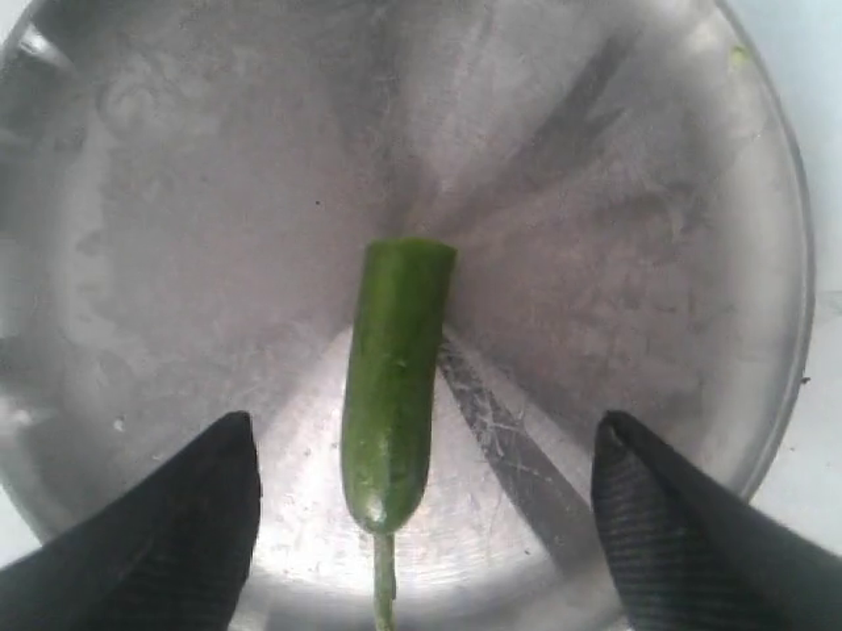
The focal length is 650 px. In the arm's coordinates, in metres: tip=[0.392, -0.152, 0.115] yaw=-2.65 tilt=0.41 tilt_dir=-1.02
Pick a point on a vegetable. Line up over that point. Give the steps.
Vegetable: pixel (387, 420)
Spot straight below the gripper: (429, 407)
Gap right in the picture ~ -0.012 m
Gap up in the picture ~ -0.003 m
Picture right, in the arm's axes = (cos(yaw), sin(yaw)) = (cos(-2.65), sin(-2.65)) = (-0.882, -0.472)
Picture up, in the arm's axes = (-sin(yaw), cos(yaw)) = (0.472, -0.882)
Move = gap right * picture right + gap up * picture up = -0.012 * (-0.882, -0.472) + (-0.003) * (0.472, -0.882) = (0.009, 0.008) m
Goal = tip + move = (0.392, -0.152) + (0.009, 0.008) = (0.401, -0.144) m
Distance to move = sqrt(0.009**2 + 0.008**2) = 0.012 m
Lined up before moving (within 0.02 m)? 0.012 < 0.02, so yes
